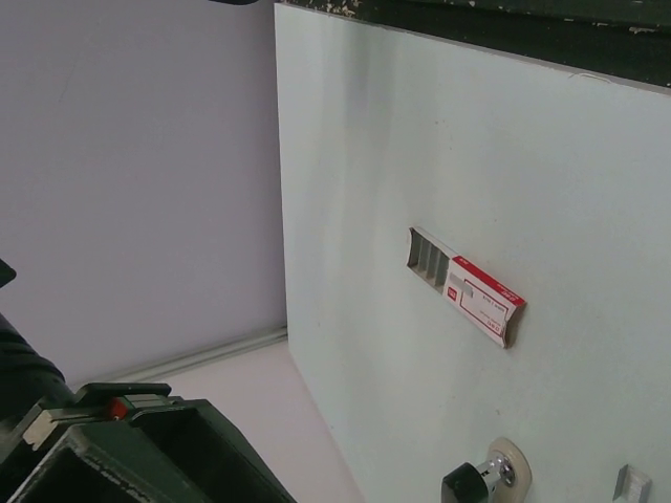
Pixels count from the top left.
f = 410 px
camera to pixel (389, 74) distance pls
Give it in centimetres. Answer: 45.4
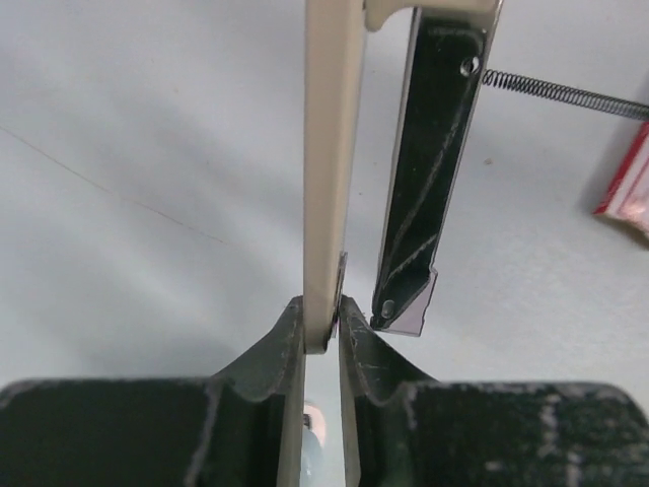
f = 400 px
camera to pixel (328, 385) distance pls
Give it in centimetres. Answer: 22.1
